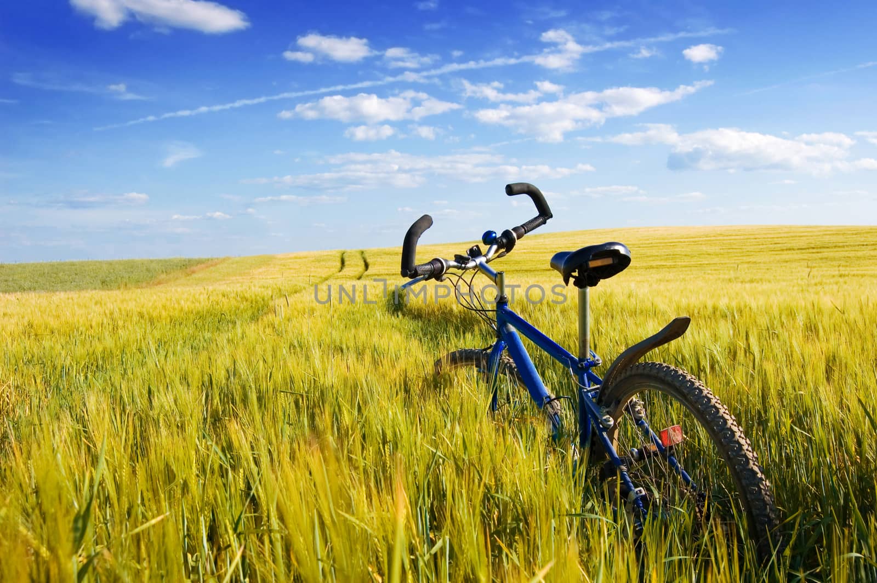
Tell me which of the black handlebar grip @ (413,245) and the bicycle is more distant from the lens.
The black handlebar grip

What distance separates the rear fender from the camera, in inches?
40.4 inches

Estimate the true distance between the bicycle @ (615,395) and the rear fender @ (645,348). Report lengths in inches.
4.3 inches

Judging from the image, how far is the black handlebar grip @ (413,245) from the blue bicycle frame @ (576,368), in inches?
16.7 inches

